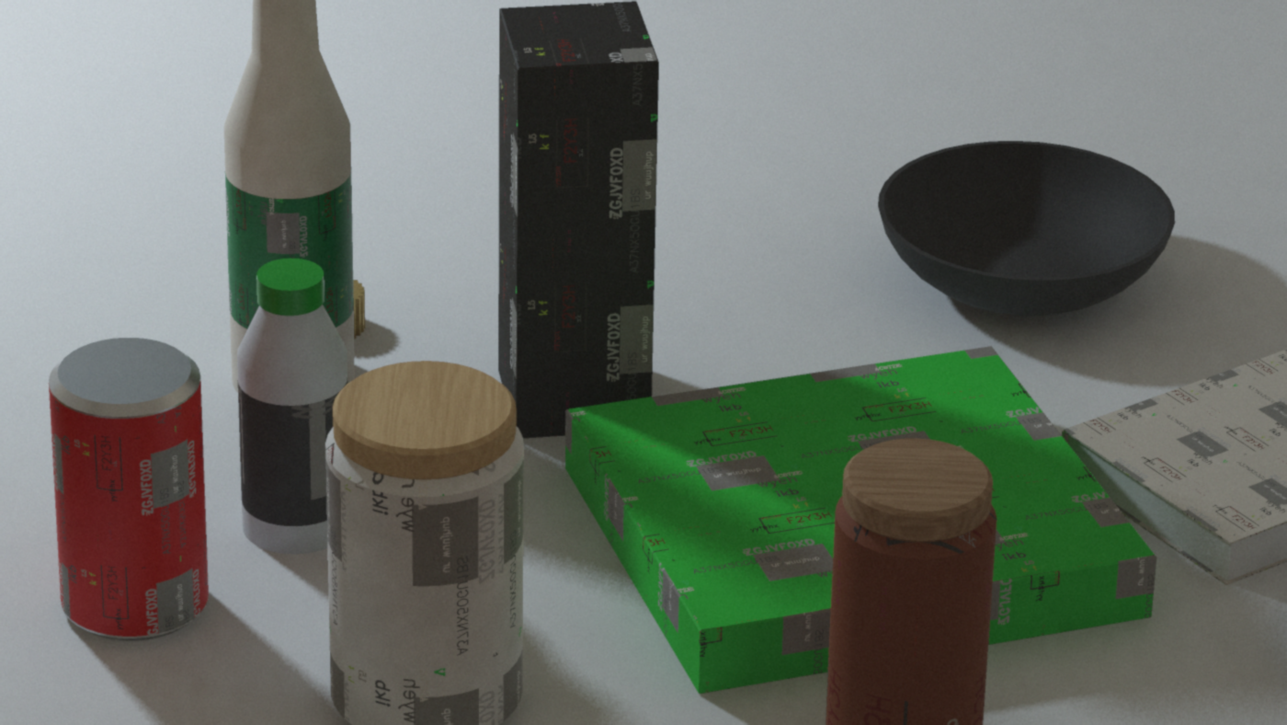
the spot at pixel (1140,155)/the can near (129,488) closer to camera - the can near (129,488)
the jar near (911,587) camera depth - 1.8 meters
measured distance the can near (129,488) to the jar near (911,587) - 0.4 meters
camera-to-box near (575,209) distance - 2.1 meters
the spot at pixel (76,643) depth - 2.0 meters
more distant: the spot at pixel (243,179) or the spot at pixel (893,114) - the spot at pixel (893,114)
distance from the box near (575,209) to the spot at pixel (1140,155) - 0.4 meters
